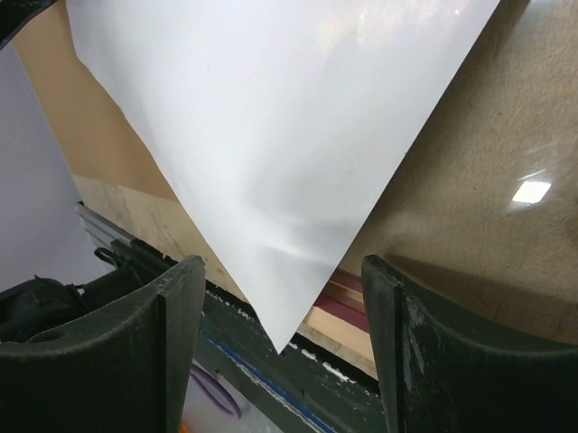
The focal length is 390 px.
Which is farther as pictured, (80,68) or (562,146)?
(80,68)

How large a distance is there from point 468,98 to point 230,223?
0.141 metres

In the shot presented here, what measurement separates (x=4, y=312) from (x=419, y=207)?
1.305 feet

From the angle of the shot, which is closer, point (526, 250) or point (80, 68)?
point (526, 250)

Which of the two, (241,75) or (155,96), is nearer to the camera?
(241,75)

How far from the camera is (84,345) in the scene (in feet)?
0.215

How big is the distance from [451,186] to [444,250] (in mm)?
23

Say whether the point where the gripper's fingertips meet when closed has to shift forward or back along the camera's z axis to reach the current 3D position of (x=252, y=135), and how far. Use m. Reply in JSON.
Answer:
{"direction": "forward", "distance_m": 0.021}

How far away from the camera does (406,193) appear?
0.131 meters

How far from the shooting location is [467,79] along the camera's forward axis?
10.1cm

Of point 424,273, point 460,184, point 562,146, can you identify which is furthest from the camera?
point 424,273

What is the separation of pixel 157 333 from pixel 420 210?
8.8 cm

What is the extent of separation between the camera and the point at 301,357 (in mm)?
242

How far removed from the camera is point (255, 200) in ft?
0.620

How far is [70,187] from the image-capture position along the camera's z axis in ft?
2.122

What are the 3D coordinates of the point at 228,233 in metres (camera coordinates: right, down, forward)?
(-0.034, 0.009, 0.219)

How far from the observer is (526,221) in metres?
0.104

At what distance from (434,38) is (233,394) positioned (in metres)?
0.369

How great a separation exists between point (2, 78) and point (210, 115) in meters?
0.544

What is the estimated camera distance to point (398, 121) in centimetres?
11.2

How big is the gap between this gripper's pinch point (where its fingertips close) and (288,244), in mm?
33

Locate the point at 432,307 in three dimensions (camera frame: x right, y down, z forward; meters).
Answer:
(0.034, 0.022, 0.092)

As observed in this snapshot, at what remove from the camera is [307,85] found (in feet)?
0.444

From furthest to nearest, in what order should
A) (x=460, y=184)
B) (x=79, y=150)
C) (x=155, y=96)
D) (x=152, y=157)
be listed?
(x=79, y=150) > (x=152, y=157) > (x=155, y=96) > (x=460, y=184)

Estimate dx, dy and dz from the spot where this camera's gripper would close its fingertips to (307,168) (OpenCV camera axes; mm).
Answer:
(9, -36, 2)

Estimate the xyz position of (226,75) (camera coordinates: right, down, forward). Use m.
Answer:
(-0.027, -0.061, 0.170)

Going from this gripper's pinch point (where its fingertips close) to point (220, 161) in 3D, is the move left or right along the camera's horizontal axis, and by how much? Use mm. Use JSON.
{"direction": "left", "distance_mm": 32}
